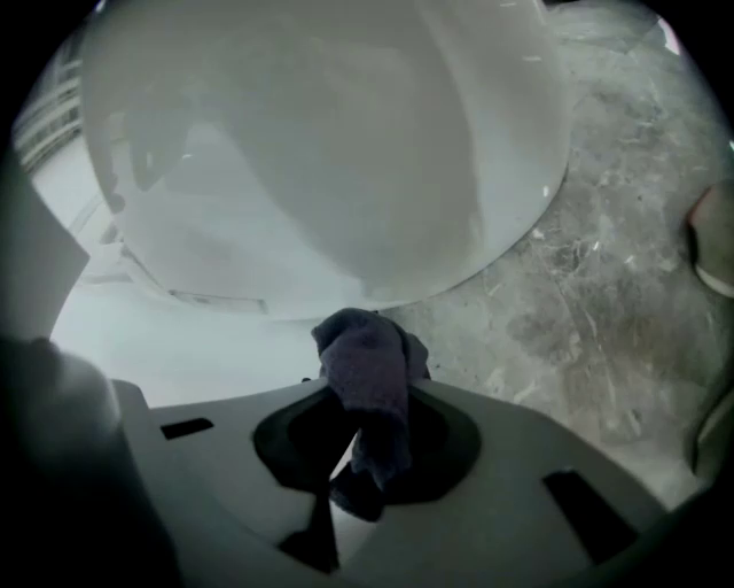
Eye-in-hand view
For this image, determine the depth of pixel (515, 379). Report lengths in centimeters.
18.9 cm
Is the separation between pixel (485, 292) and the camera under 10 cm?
Nope
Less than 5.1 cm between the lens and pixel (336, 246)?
Nope
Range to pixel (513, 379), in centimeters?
19.1 cm
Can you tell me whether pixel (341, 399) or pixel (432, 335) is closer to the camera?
Pixel (341, 399)
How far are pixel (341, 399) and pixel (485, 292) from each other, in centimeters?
26.4 cm
